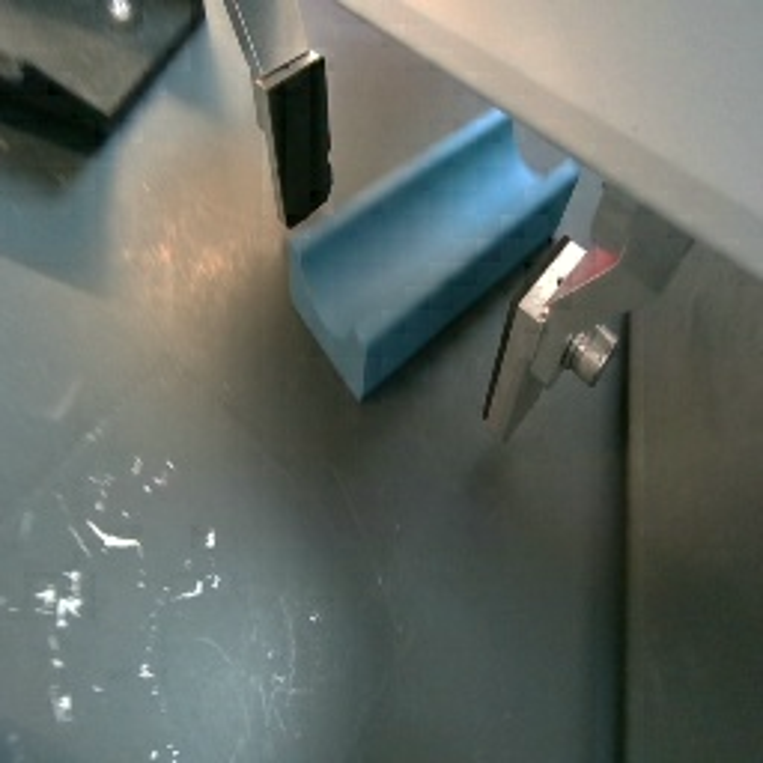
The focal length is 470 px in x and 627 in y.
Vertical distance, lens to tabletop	124 mm.
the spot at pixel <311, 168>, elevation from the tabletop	20 mm.
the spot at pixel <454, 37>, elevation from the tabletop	85 mm.
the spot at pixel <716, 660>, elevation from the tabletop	22 mm.
